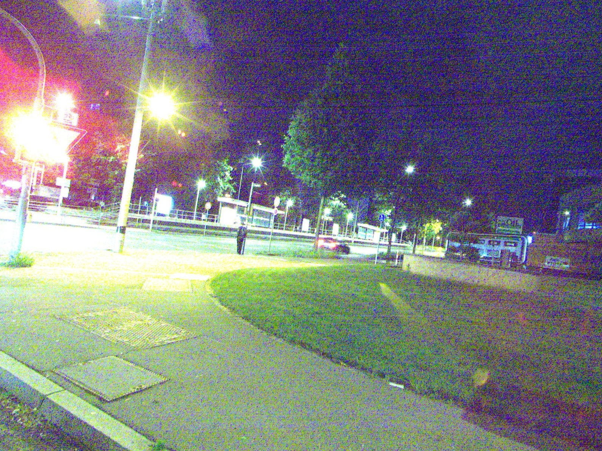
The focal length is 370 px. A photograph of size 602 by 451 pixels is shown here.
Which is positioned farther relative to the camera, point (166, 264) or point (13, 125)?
point (13, 125)

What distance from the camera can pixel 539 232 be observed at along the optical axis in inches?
2209

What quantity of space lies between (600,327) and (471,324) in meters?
1.97

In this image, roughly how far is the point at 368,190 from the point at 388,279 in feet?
60.8

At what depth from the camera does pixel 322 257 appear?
23614mm

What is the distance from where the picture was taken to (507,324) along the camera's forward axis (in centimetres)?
531

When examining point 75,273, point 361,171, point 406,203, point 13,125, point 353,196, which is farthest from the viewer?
point 13,125

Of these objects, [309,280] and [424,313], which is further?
[309,280]

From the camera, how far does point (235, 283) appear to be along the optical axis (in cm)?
831

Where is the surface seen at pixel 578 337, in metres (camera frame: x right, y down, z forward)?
(3.82, 1.48, 4.99)

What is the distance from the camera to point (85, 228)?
2345 cm

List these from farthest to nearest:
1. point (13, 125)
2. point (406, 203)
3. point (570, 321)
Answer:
point (13, 125), point (406, 203), point (570, 321)

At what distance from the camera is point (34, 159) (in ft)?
28.1

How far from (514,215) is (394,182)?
34709 mm

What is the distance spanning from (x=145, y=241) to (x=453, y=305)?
1841 cm

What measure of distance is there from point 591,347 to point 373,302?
2.97 metres

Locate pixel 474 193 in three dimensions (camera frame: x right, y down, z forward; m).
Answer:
(27.20, -4.78, 57.80)

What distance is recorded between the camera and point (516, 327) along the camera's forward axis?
5.24m

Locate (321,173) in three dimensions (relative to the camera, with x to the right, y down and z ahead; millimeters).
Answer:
(1346, -3229, 24020)

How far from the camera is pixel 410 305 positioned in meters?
6.01

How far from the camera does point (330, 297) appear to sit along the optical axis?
652 centimetres

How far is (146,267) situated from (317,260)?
39.8 feet

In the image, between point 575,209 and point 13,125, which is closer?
point 13,125
